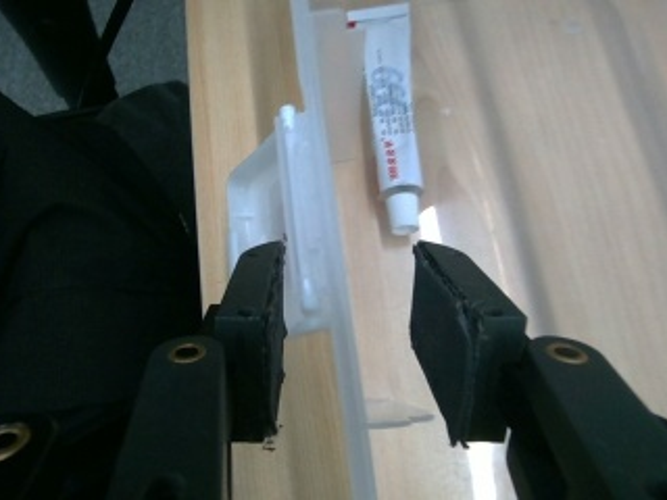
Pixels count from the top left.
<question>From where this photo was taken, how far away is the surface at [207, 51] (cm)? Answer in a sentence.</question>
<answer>Its depth is about 25.5 centimeters.</answer>
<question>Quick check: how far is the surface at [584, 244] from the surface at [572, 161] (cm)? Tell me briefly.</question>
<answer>Just about 4.4 centimeters.</answer>
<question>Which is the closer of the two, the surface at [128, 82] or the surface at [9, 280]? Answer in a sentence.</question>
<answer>The surface at [9, 280] is nearer the lens.</answer>
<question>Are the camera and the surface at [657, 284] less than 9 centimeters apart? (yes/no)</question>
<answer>no</answer>
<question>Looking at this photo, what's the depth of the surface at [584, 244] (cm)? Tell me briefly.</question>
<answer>Estimated at 22.2 centimeters.</answer>
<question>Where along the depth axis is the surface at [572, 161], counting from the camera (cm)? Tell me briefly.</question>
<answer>Estimated at 23.4 centimeters.</answer>
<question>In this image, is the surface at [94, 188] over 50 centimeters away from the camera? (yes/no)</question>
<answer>no</answer>
